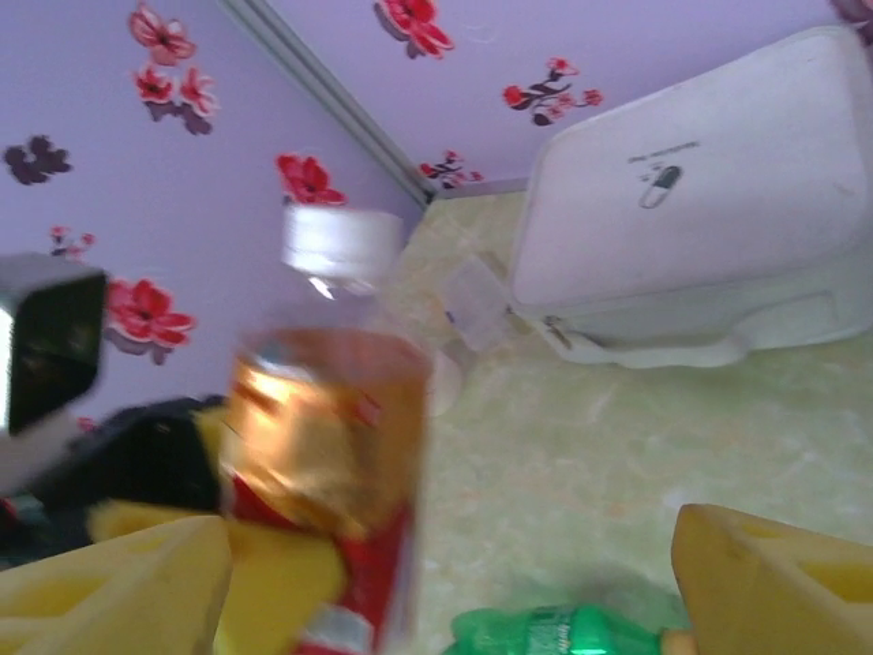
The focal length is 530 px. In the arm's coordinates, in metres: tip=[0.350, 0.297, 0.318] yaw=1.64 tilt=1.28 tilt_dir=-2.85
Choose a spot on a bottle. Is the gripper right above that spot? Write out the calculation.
Bottle: at (589, 628)
Going straight down, the gripper lands: below the picture
Offset right in the picture ≈ -0.082 m
Offset up in the picture ≈ 0.048 m
Picture right, in the arm's axes = (cos(yaw), sin(yaw)) = (cos(1.64), sin(1.64)) = (-0.069, 0.998)
Picture up, in the arm's axes = (-sin(yaw), cos(yaw)) = (-0.998, -0.069)
Move = offset right × picture right + offset up × picture up = -0.082 × (-0.069, 0.998) + 0.048 × (-0.998, -0.069) = (-0.042, -0.085) m
Goal = tip + move = (0.350, 0.297) + (-0.042, -0.085) = (0.308, 0.212) m
Distance to move = √((-0.042)² + (-0.085)²) = 0.095 m
Lined up (within 0.02 m)? 0.095 ≥ 0.02, so no
